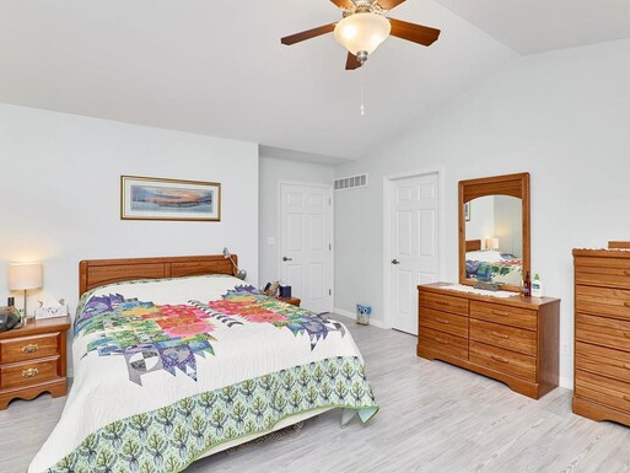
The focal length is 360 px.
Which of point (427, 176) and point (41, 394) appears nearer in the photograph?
point (41, 394)

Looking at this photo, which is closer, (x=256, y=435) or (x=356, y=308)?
(x=256, y=435)

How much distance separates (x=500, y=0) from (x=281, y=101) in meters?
2.03

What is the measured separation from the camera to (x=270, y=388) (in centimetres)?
216

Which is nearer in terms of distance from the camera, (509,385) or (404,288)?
(509,385)

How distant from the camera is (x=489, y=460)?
216 cm

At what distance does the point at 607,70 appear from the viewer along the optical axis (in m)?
2.93

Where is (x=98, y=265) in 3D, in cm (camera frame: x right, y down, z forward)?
(-213, 29, 348)

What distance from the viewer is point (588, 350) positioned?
2650 millimetres

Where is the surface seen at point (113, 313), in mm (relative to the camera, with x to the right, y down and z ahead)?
(-1548, 593, 2720)

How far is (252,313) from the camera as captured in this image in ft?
8.96

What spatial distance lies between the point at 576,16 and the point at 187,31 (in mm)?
2855

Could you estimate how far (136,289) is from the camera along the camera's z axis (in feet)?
10.7

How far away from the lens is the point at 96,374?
5.72ft

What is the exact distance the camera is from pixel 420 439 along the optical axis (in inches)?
93.3

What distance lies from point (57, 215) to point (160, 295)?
4.06 ft

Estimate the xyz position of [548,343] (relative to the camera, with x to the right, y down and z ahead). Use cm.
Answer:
(198, 91, 305)

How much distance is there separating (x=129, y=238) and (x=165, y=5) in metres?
2.24

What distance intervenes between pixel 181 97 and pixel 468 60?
278cm

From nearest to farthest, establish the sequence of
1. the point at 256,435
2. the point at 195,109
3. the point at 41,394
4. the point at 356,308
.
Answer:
the point at 256,435 → the point at 41,394 → the point at 195,109 → the point at 356,308

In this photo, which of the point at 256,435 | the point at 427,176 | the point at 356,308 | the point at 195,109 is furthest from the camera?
the point at 356,308

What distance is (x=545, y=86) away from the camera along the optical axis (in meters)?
3.28

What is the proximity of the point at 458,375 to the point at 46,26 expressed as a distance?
434 centimetres
